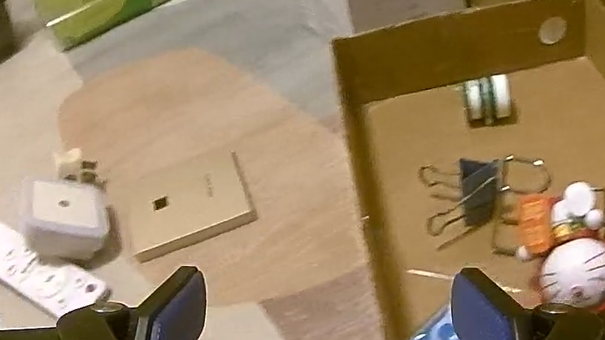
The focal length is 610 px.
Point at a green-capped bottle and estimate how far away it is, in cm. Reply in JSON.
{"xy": [489, 101], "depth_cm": 42.6}
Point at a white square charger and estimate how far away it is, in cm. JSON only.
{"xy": [63, 219], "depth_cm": 39.0}
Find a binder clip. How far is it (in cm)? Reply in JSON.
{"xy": [473, 190], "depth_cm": 35.5}
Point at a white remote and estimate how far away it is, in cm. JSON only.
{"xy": [34, 280], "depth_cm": 38.5}
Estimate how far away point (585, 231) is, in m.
0.29
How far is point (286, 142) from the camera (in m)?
0.47
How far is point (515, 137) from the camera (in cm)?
42.5
